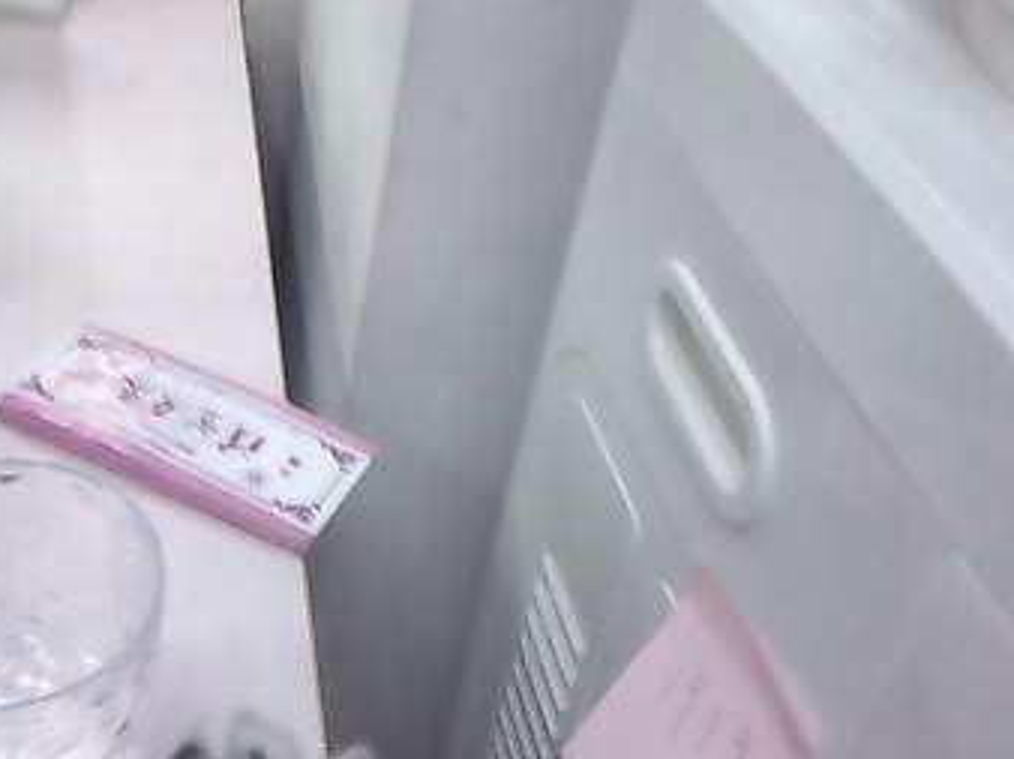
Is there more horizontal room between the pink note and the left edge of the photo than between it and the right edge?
Yes

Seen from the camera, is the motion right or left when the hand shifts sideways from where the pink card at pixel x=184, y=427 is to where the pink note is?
Right

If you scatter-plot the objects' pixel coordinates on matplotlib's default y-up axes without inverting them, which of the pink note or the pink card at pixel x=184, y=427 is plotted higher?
The pink note

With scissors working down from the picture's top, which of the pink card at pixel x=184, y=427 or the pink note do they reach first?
The pink card

